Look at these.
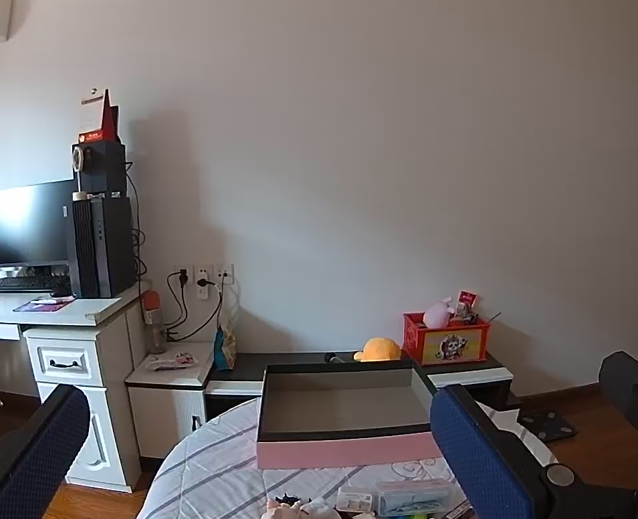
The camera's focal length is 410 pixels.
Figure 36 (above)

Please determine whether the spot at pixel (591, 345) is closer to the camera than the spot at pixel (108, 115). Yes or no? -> No
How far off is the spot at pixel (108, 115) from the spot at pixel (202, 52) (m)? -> About 0.52 m, straight-line.
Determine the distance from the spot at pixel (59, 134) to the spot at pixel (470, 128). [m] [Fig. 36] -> I get 1.89 m.
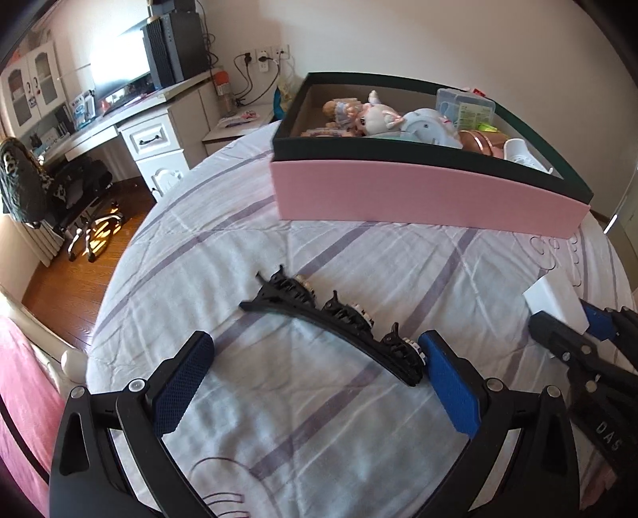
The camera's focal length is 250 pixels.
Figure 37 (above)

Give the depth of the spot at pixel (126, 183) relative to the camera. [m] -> It's 1.60 m away.
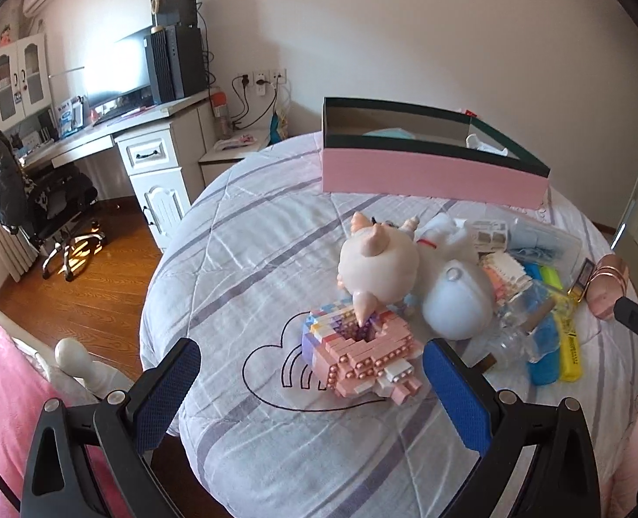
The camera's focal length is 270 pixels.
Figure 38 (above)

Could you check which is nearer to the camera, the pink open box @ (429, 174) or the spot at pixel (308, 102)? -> The nearer one is the pink open box @ (429, 174).
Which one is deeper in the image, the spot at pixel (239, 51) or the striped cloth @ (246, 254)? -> The spot at pixel (239, 51) sits farther back.
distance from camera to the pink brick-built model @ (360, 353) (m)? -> I'd estimate 0.11 m.
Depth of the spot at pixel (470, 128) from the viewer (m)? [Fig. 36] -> Maybe 1.72 m.
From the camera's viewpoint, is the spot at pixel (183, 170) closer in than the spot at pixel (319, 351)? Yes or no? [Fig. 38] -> No
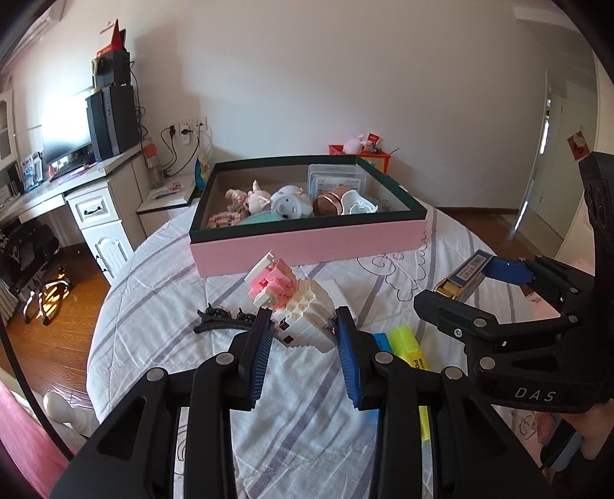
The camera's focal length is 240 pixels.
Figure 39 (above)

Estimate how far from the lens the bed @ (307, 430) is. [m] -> About 0.13 m from the camera.
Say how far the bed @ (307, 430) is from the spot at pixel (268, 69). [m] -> Approximately 1.47 m.
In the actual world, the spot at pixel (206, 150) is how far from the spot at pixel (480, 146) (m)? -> Best guess: 2.23 m.
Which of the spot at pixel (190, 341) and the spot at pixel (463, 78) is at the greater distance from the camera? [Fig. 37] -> Farther: the spot at pixel (463, 78)
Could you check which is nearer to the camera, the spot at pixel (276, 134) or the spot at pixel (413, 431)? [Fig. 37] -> Going with the spot at pixel (413, 431).
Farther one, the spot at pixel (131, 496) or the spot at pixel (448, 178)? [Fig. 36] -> It's the spot at pixel (448, 178).
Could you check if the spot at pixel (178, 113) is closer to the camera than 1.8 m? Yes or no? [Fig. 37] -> Yes
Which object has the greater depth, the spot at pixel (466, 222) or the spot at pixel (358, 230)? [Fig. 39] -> I think the spot at pixel (466, 222).
